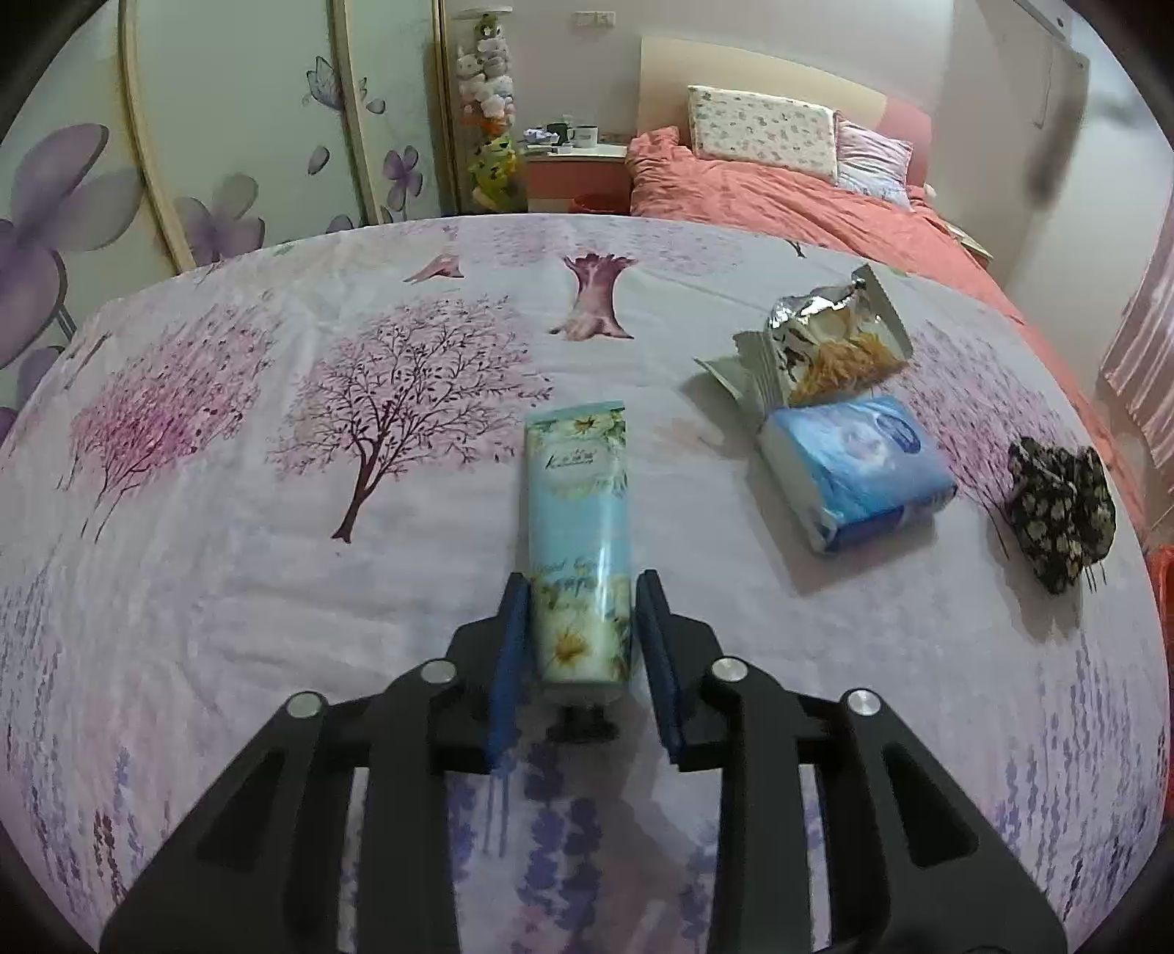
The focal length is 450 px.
Question: In a horizontally flipped copy of this photo, which side of the blue tissue pack would the light blue flowered cream tube be on: left or right?
Answer: right

Question: After a horizontal mirror of the image, is the blue tissue pack found to the right or left of the light blue flowered cream tube?
Answer: left

Question: Splitting the image down the middle and listing items per half, on which half's list, left or right, does the tree-and-lavender print cloth seen at (263, 488) not appear?
Answer: right

